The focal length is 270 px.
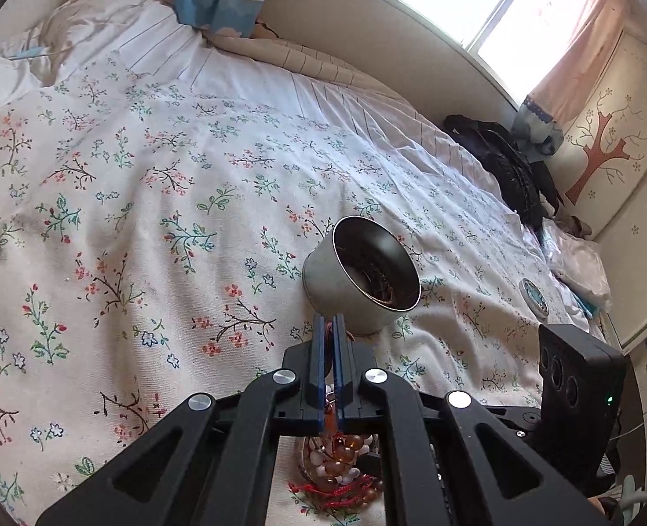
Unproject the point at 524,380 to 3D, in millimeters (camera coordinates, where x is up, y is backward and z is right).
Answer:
(-172, -285, 291)

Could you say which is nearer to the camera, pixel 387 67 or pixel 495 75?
pixel 387 67

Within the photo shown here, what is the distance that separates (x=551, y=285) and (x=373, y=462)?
77.2 cm

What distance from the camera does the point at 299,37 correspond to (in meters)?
0.724

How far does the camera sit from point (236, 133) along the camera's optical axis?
12.73 inches

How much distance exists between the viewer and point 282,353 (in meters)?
0.181

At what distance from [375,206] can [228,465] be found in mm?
321

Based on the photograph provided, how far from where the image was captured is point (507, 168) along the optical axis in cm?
81.8

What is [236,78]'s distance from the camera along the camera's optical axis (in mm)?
482

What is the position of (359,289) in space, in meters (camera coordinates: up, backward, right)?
(-0.019, -0.195, 0.026)

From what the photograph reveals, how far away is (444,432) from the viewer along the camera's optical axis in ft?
0.203

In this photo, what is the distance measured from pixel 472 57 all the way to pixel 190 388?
4.674ft

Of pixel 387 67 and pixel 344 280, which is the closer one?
pixel 344 280

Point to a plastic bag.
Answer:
[579, 263]

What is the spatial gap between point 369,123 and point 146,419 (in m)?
0.718

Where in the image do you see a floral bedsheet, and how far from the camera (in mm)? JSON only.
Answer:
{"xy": [148, 231], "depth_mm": 170}

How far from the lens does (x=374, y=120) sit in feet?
2.073

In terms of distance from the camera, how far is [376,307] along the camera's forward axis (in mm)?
198

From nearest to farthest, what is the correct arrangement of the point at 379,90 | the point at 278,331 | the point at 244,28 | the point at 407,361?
1. the point at 278,331
2. the point at 407,361
3. the point at 244,28
4. the point at 379,90
